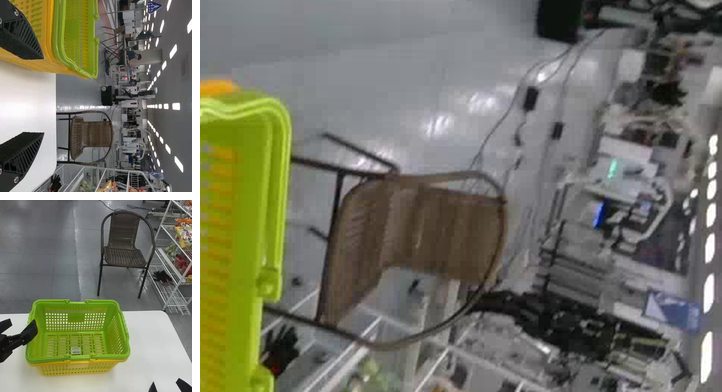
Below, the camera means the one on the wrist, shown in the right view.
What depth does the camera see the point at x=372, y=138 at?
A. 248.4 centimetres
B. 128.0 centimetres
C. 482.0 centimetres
A
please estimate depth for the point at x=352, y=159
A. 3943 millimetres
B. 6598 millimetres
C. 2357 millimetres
C
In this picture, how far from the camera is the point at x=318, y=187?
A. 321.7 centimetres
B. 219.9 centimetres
B
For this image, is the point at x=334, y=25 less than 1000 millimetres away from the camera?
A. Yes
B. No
B
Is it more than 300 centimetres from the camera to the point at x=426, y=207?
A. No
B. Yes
A
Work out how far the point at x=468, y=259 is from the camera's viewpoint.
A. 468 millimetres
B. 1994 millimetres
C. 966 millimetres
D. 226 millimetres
B
